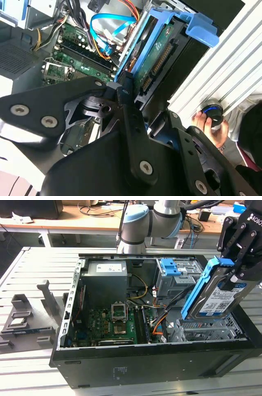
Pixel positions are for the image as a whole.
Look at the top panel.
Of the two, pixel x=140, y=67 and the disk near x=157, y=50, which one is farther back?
pixel x=140, y=67
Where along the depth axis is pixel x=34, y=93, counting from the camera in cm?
7.7
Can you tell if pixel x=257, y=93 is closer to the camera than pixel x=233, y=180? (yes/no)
No
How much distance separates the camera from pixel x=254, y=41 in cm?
38.7
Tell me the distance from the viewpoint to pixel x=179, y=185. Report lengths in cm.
7.0
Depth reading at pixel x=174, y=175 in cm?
7.4
